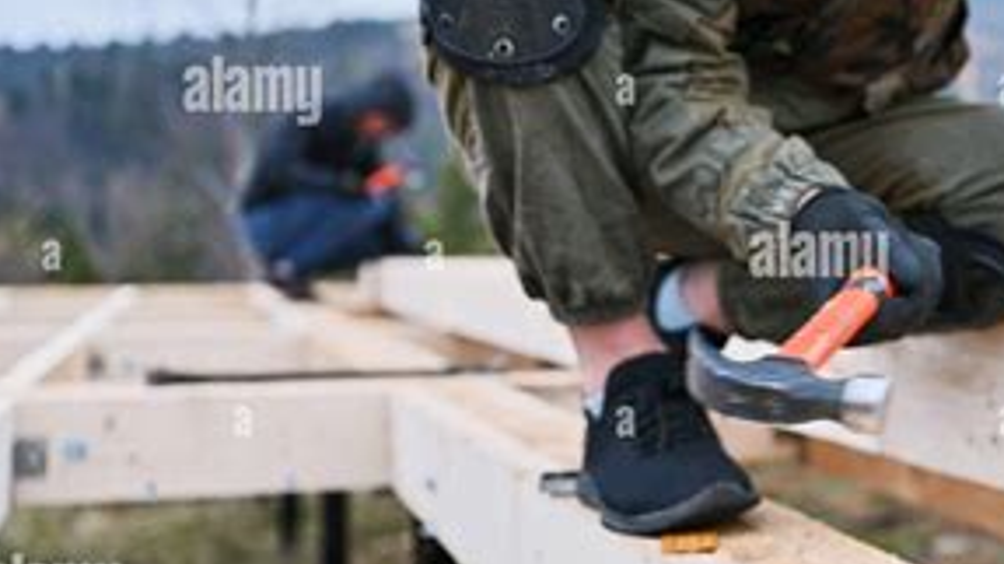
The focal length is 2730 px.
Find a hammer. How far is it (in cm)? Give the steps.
Location: (799, 369)
Endpoints: (697, 401), (890, 296)
Apparent span = sqrt((890 - 697)**2 + (401 - 296)**2) = 220 px
Physical span ~ 13.8 cm
Depth = focal length * physical span / apparent span = 2730 * 13.8 / 220 = 171.2 cm
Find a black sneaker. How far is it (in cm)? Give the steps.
Location: (659, 457)
Endpoints: (617, 366), (694, 527)
Apparent span = sqrt((694 - 617)**2 + (527 - 366)**2) = 178 px
Physical span ~ 13.2 cm
Depth = focal length * physical span / apparent span = 2730 * 13.2 / 178 = 202.4 cm
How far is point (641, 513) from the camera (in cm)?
199.1
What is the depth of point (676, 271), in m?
2.20
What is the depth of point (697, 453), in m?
2.02
